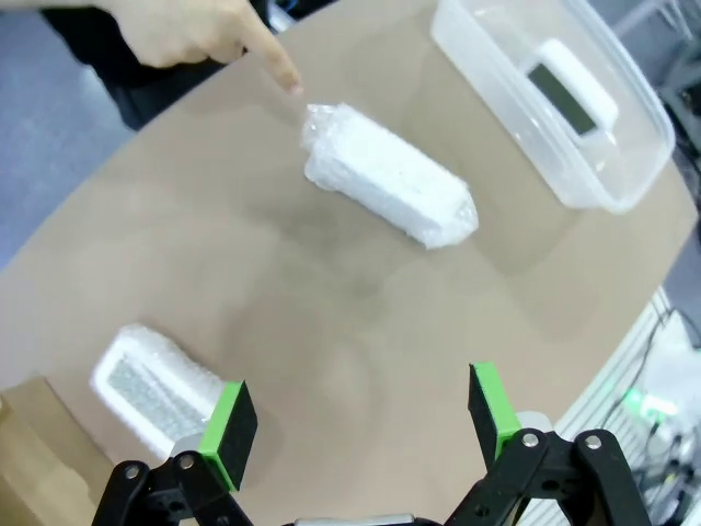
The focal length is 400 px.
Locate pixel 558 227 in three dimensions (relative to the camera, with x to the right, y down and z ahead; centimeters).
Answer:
(25.8, -5.3, 45.7)

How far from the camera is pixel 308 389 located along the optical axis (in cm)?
40.2

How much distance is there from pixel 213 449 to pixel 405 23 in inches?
19.94

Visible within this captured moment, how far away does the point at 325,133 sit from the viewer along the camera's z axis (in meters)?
0.335

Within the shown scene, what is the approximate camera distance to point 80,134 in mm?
1236

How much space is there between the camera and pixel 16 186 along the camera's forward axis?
1.170m

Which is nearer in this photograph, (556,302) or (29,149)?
(556,302)

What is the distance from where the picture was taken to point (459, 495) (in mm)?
424

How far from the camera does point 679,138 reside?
5.174ft

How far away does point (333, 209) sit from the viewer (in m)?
0.414

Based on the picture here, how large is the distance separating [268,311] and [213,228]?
10.4 centimetres

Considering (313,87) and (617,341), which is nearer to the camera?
(313,87)

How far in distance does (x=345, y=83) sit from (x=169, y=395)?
376 millimetres

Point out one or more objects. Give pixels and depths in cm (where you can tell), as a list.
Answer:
- unwrapped clock (569, 92): 40.3 cm
- clear bin (613, 186)

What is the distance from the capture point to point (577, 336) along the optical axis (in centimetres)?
45.7

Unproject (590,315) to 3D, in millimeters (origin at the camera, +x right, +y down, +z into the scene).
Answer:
(313, 60, 462)

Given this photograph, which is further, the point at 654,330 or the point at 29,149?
the point at 29,149

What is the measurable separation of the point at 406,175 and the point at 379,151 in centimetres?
3.3
